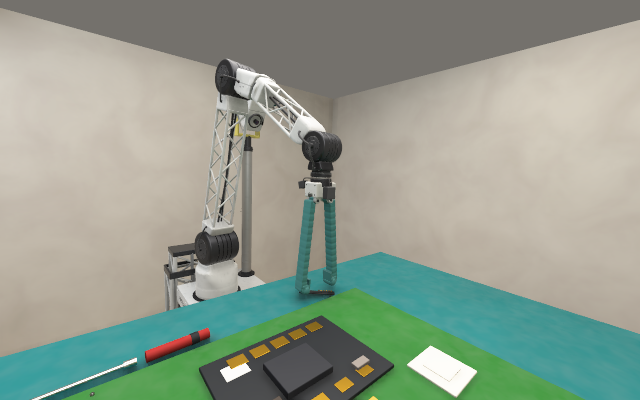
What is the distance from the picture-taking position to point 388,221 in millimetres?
2401

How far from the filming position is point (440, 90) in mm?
1992

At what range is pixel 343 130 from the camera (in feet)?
9.117

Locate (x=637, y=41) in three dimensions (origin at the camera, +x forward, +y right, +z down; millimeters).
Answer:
(1269, 1518, -758)

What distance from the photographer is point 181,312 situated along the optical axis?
700 mm

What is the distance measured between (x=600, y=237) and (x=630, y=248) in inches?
4.38

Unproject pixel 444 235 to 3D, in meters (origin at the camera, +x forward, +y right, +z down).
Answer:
(2.019, 0.946, 0.270)

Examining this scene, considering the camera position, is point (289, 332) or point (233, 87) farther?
point (233, 87)

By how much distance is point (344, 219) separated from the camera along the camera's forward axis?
9.276 feet

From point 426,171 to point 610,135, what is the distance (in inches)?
38.99

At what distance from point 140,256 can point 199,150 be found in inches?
34.36

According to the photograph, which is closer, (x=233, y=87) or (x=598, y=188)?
(x=233, y=87)

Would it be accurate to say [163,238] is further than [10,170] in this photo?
Yes

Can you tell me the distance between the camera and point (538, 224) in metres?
1.586

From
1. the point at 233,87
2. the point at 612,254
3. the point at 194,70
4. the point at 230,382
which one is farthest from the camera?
the point at 194,70

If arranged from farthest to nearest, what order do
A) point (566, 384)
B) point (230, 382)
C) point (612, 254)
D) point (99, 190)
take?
1. point (99, 190)
2. point (612, 254)
3. point (566, 384)
4. point (230, 382)

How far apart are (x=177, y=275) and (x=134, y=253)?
844 millimetres

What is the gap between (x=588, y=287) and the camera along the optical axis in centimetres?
143.5

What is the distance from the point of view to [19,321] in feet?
5.037

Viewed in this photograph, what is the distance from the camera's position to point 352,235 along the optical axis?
2.749 metres

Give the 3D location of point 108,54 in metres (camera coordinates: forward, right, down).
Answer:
(1.655, -1.318, -0.907)

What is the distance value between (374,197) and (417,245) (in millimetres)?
586

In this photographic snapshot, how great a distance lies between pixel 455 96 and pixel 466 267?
1233mm
